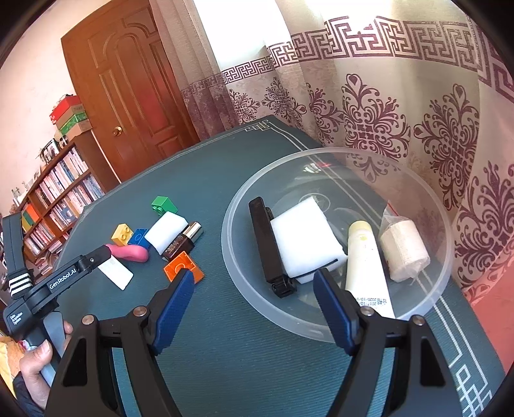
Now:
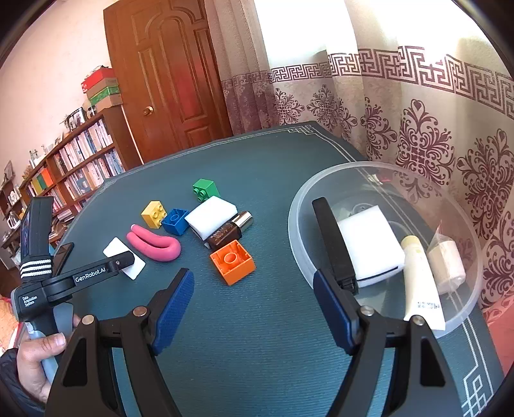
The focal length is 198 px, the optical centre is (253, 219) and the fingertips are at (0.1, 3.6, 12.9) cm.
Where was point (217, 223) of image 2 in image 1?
[170, 237]
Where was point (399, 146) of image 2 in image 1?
[345, 126]
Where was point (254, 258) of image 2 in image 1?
[202, 266]
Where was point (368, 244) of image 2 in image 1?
[300, 239]
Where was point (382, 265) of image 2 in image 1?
[319, 259]
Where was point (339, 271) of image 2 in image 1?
[269, 271]
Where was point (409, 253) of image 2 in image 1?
[353, 241]
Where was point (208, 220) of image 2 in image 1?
[162, 235]
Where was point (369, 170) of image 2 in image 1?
[317, 157]
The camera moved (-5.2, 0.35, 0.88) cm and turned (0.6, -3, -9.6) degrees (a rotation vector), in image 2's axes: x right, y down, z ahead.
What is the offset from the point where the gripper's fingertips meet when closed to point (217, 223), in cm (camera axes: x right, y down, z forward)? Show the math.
Same point in image 1: (170, 237)
Lens distortion: too large to triangulate
Depth ≈ 22.4 cm
Right of the camera = (x - centre x) × depth / focal length = (217 - 253) × 22.4 / 198 = -4.1 cm
Down from the camera = (y - centre y) × depth / focal length = (223 - 219) × 22.4 / 198 = 0.5 cm
From the fingertips = (right, down, depth) - fingertips = (-4.1, 0.5, 22.4) - (0.1, 3.6, 12.9) = (-4.2, -3.1, 9.5) cm
If I closed now, would that point be between the fingertips? no
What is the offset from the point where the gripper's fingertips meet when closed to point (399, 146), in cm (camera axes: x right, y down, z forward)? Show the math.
Same point in image 1: (345, 126)
Lens distortion: too large to triangulate
Depth ≈ 20.9 cm
Right of the camera ≈ 20.5 cm
Down from the camera ≈ -10.2 cm
From the fingertips = (right, down, depth) - fingertips = (20.5, -10.2, 20.9) - (0.1, 3.6, 12.9) = (20.4, -13.8, 8.0) cm
If I closed now, would that point be between the fingertips? no
